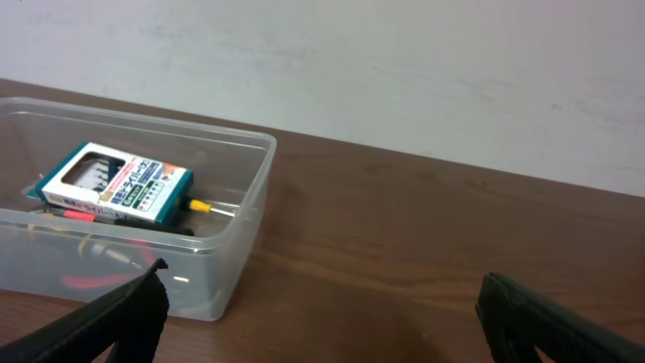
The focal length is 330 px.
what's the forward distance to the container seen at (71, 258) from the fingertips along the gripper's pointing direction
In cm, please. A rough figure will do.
12 cm
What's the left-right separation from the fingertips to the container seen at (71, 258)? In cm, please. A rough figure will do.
18 cm to the left
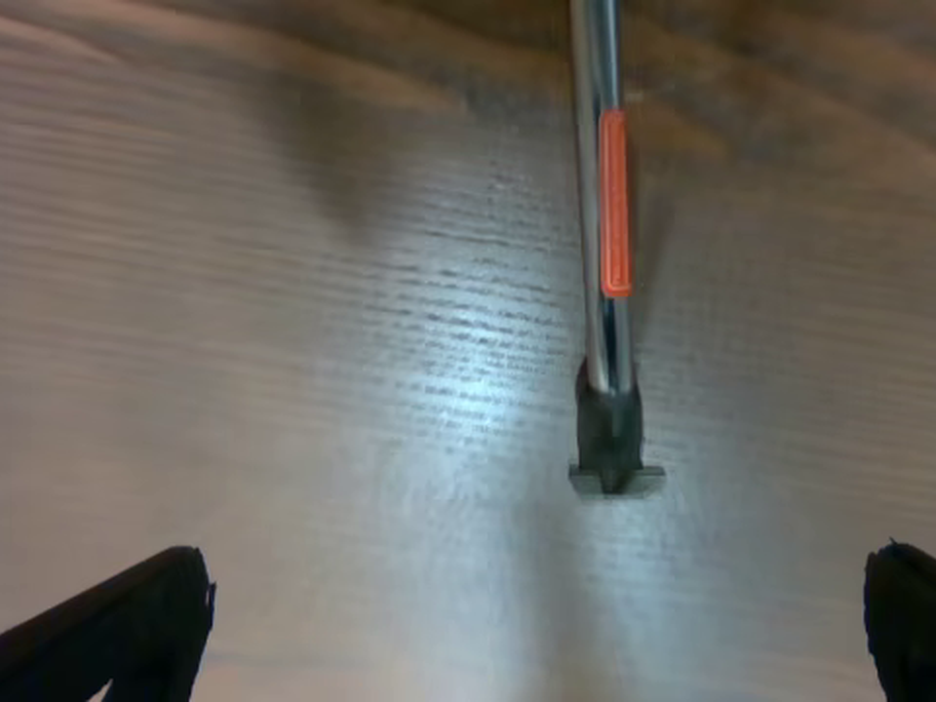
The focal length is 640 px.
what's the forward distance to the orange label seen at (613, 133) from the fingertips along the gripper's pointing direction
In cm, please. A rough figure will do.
7 cm
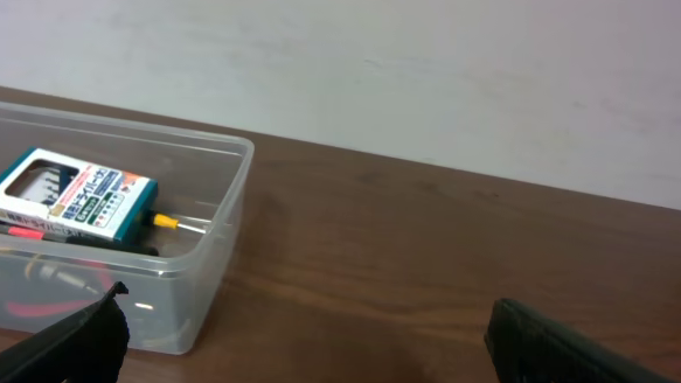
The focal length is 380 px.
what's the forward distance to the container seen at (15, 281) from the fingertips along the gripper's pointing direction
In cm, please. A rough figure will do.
12 cm
